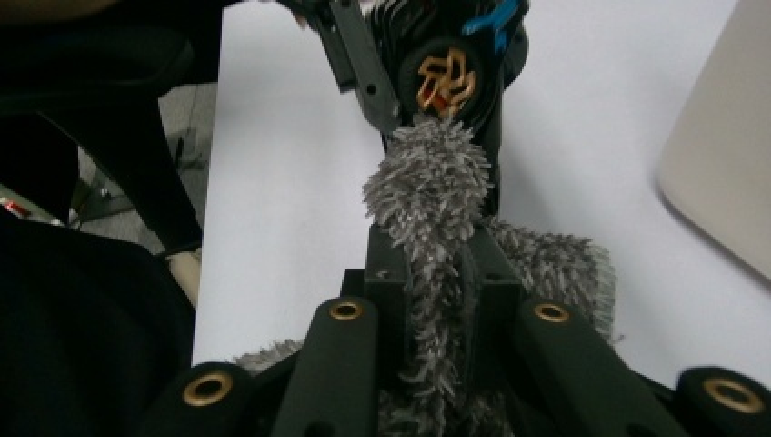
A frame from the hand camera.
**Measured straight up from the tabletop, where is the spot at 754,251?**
Its height is 16 millimeters.

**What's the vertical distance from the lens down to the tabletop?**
The camera is at 193 millimeters.

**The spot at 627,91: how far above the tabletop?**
Its height is 0 millimeters.

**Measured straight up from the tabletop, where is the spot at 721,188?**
It's 35 millimeters up.

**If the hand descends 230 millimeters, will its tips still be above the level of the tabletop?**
No.

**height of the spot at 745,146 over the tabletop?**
It's 59 millimeters up.

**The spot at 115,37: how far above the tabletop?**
Its height is 48 millimeters.

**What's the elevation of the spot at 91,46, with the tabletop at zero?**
It's 50 millimeters up.

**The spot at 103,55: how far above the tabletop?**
It's 45 millimeters up.

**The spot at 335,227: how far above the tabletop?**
Its height is 0 millimeters.

